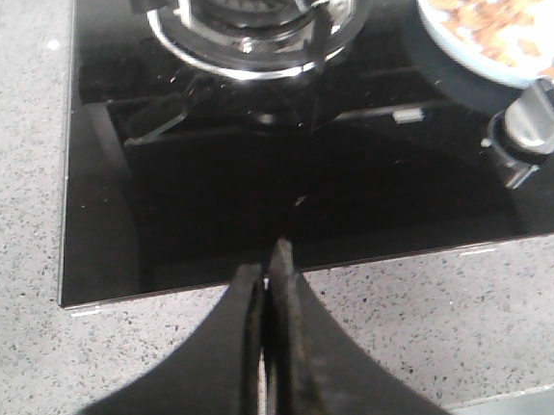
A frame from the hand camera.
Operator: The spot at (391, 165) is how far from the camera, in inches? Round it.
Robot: ~13 inches
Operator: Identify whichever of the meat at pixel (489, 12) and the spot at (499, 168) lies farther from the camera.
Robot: the meat at pixel (489, 12)
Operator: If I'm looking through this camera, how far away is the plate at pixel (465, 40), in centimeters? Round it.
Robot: ~37 centimeters
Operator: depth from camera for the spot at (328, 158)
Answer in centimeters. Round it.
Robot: ~33 centimeters
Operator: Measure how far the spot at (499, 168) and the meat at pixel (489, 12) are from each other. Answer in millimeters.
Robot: ~148 millimeters
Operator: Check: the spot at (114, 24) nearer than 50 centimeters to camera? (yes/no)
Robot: yes
